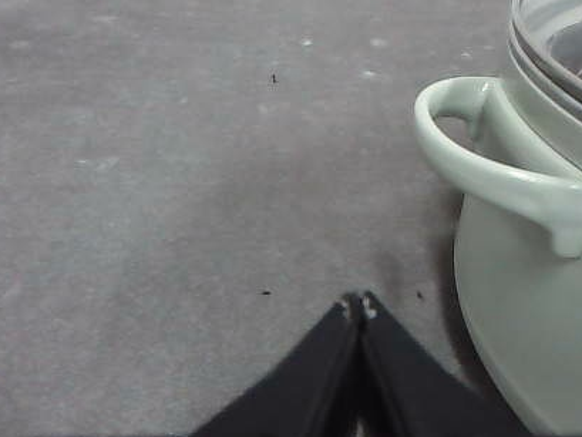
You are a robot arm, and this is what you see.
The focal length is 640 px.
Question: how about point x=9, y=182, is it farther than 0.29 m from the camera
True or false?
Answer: true

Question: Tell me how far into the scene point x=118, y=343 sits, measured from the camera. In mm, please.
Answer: Estimated at 295 mm.

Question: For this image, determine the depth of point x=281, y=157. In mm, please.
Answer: It's 417 mm away.

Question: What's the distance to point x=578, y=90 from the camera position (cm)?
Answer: Around 17.6 cm.

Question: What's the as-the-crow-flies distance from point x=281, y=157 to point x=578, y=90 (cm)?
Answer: That's roughly 25.7 cm.

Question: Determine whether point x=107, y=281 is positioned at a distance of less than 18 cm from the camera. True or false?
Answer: false

